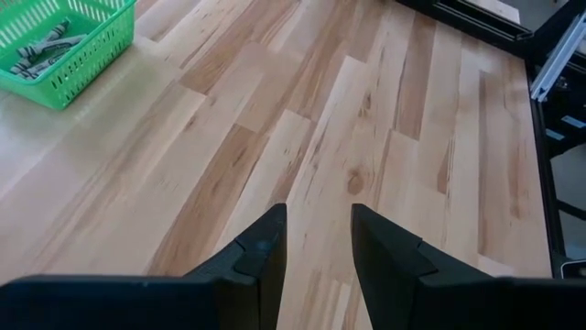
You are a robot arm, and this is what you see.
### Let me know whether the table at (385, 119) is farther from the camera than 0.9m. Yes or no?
No.

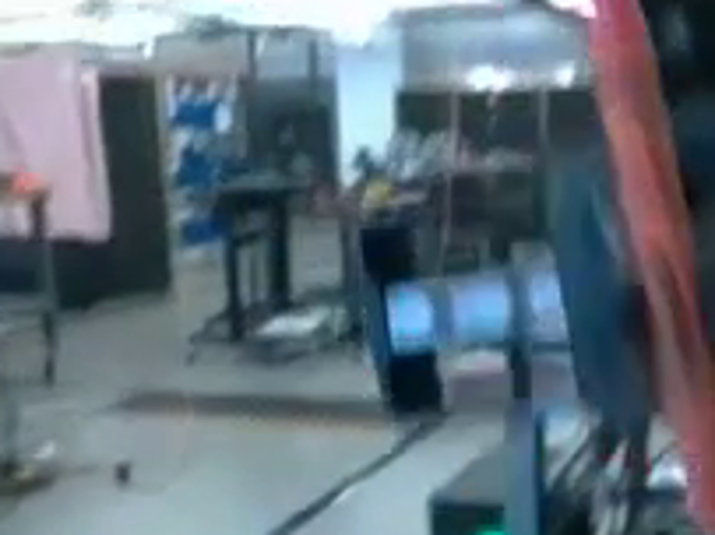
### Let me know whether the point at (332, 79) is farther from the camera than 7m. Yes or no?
No.

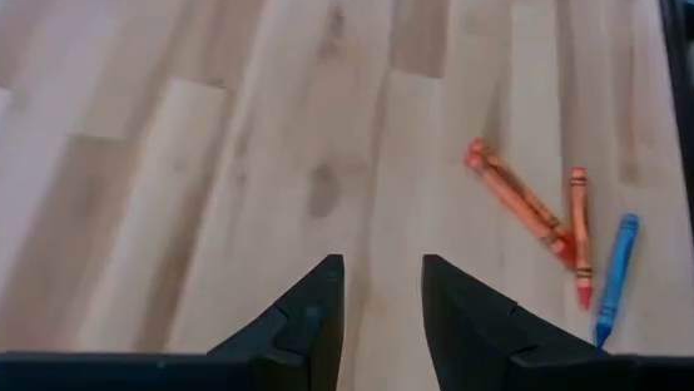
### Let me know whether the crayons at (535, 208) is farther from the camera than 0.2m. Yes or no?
Yes.

